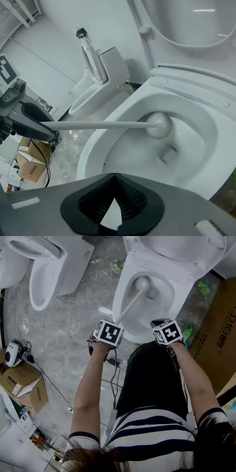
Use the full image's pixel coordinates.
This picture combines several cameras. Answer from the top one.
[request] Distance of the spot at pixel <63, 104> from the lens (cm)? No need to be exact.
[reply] Close to 228 cm.
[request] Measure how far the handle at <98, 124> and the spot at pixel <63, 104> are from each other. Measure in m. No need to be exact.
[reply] Somewhere around 2.64 m.
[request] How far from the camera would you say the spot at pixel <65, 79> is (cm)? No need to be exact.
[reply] 202 cm, roughly.
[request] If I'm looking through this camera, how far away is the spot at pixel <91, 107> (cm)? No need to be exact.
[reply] Roughly 81 cm from the viewpoint.
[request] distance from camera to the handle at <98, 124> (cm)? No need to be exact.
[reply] Roughly 21 cm from the viewpoint.
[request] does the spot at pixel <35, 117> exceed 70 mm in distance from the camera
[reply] yes
